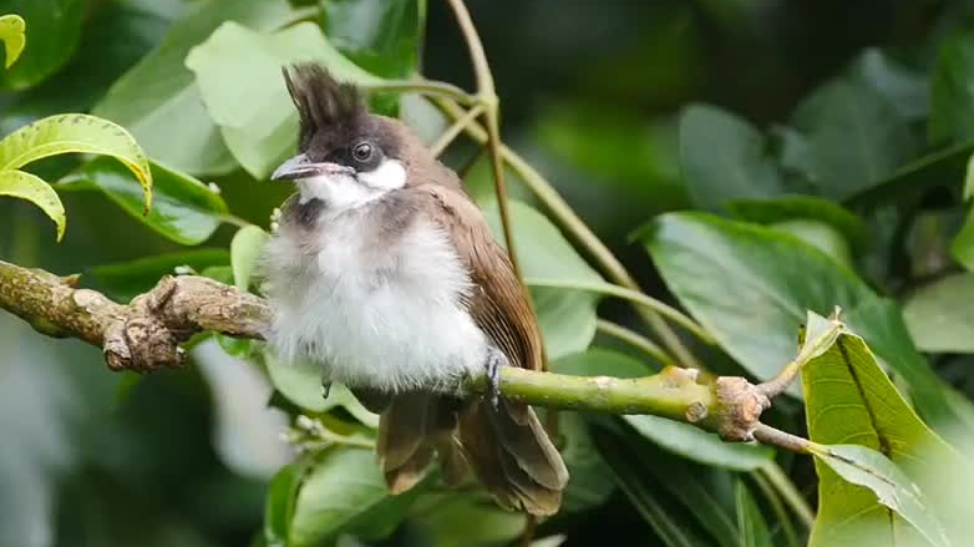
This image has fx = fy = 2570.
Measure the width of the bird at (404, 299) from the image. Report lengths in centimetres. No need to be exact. 8 centimetres.
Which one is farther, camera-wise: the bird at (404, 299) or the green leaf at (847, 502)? The bird.
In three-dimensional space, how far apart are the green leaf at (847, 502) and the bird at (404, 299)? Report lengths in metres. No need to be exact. 0.17 metres.
